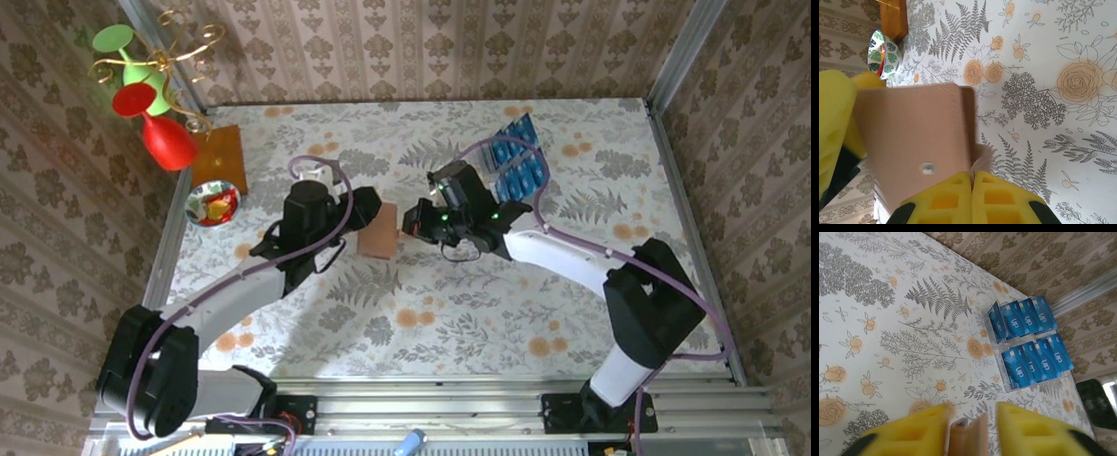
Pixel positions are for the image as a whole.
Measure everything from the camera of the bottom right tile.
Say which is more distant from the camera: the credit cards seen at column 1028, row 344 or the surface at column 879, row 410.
The credit cards seen at column 1028, row 344.

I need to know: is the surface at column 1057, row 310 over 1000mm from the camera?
No.

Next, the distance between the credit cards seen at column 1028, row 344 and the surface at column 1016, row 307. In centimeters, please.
Roughly 9.4cm.

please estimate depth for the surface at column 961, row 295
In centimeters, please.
Roughly 42.1cm.

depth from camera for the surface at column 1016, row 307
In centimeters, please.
Roughly 43.5cm.

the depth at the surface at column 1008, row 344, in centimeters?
Roughly 41.5cm.

